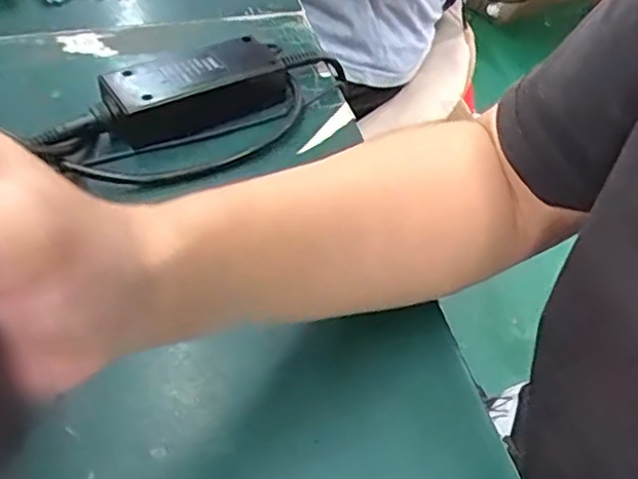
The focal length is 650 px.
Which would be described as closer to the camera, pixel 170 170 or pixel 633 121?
pixel 633 121

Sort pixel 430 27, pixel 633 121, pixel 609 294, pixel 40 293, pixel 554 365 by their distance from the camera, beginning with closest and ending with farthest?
pixel 40 293 < pixel 633 121 < pixel 609 294 < pixel 554 365 < pixel 430 27

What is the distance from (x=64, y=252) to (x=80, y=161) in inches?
10.50

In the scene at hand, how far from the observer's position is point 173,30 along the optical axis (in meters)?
0.549

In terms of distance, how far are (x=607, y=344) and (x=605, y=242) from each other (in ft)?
0.168

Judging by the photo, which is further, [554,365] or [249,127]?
[249,127]

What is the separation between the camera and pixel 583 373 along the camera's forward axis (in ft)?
1.062

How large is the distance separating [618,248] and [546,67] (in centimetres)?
9.5

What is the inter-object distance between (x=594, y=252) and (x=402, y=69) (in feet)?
2.079

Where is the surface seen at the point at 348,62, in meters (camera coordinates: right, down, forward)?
(0.039, -0.232, 0.854)

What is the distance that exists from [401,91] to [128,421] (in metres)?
0.708

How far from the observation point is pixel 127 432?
0.303 m

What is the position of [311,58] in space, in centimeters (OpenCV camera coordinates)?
(-0.5, -14.0, 50.6)

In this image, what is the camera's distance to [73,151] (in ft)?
1.357

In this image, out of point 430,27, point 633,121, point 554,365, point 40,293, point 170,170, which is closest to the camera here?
point 40,293

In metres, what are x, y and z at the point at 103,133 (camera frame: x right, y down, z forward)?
(-0.139, -0.069, 0.430)

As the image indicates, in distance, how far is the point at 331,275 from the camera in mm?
274

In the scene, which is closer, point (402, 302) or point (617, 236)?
point (617, 236)

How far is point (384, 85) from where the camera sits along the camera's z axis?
35.41 inches

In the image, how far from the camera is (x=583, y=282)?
31.8cm

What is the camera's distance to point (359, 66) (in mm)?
860

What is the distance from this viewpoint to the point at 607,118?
0.279 m

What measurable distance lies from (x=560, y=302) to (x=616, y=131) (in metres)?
0.101
